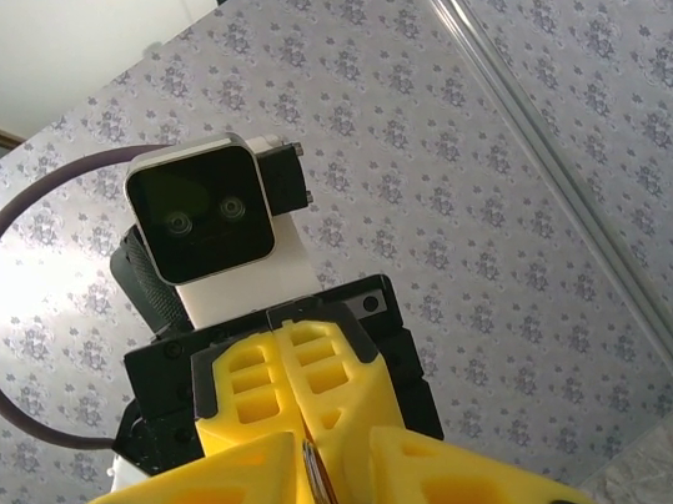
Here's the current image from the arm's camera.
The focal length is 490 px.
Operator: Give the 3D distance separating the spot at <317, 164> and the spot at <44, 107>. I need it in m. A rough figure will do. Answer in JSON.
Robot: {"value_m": 2.58}
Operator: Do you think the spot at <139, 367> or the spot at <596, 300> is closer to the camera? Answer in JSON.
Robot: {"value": "spot at <139, 367>"}
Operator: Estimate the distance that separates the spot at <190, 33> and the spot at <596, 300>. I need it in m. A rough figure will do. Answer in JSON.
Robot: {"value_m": 0.78}
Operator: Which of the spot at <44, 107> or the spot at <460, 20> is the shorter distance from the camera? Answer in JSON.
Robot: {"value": "spot at <460, 20>"}
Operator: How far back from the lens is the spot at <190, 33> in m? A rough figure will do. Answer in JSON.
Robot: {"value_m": 0.74}
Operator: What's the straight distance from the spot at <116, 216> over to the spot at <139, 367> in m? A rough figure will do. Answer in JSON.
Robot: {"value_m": 0.64}
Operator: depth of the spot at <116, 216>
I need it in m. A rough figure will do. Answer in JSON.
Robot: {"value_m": 0.73}
